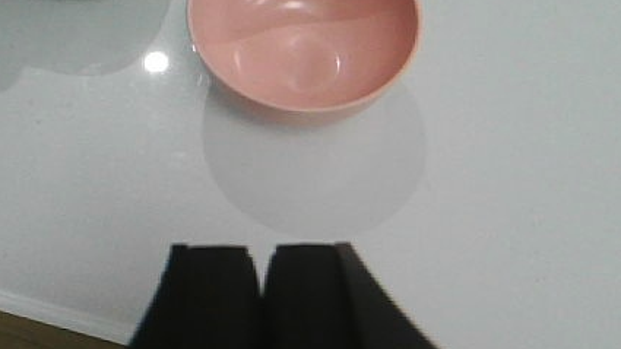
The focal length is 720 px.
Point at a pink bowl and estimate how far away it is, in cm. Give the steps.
Pixel: (303, 18)
Edges: (189, 18), (418, 18)
Size in the image = 418 − 189 = 229 px
Physical size ≈ 13.2 cm
Distance from the camera = focal length × physical size ÷ size in the image = 720 × 13.2 ÷ 229 = 41.5 cm
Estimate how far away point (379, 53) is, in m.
0.42
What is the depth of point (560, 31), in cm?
47.9
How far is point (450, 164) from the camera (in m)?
0.43
